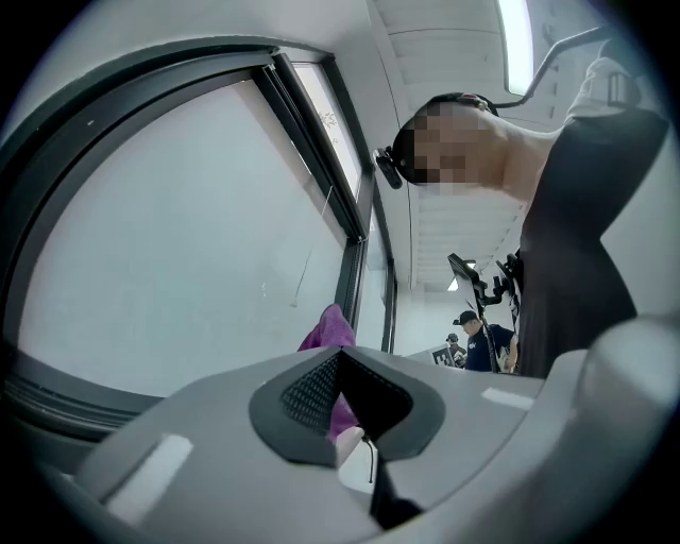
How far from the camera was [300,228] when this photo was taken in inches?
21.11

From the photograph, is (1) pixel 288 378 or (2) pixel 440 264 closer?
(1) pixel 288 378

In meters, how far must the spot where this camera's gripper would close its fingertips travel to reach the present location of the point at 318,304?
0.566

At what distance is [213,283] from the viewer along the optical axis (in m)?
0.273

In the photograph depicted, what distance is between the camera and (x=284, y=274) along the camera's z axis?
47.2 cm

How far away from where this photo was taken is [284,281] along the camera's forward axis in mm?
472

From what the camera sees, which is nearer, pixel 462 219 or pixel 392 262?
pixel 462 219

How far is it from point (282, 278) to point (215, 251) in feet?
0.696

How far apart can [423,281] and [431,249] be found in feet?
4.451

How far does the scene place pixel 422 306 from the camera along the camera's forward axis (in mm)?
3541

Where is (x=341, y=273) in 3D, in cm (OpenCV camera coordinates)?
(0.5, 1.3, 86.4)

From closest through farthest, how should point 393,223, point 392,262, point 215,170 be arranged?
point 215,170 < point 393,223 < point 392,262

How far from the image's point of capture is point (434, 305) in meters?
3.491

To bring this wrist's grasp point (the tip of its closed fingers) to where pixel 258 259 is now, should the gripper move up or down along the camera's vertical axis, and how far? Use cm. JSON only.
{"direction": "up", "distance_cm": 8.3}

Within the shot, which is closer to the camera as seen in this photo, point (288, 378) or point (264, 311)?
point (288, 378)

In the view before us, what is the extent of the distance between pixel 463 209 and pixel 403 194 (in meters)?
0.937

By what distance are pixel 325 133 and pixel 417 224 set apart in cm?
194.7

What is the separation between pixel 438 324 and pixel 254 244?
4.049 metres

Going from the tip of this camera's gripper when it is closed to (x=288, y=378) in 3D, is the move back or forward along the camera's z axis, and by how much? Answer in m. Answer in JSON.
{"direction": "back", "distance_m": 0.046}

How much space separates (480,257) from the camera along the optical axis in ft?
8.295

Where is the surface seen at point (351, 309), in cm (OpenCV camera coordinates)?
(5.2, 19.4, 79.2)

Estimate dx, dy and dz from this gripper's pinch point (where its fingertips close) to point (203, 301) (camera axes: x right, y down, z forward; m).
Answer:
(-0.273, 0.005, 0.142)

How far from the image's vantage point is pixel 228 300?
1.002 feet

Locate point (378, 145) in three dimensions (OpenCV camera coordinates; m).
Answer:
(0.337, -1.124, 1.189)

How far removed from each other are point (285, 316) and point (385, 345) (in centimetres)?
255.0

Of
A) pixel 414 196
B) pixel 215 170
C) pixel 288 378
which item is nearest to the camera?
pixel 288 378

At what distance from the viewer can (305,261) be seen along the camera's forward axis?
57.2cm
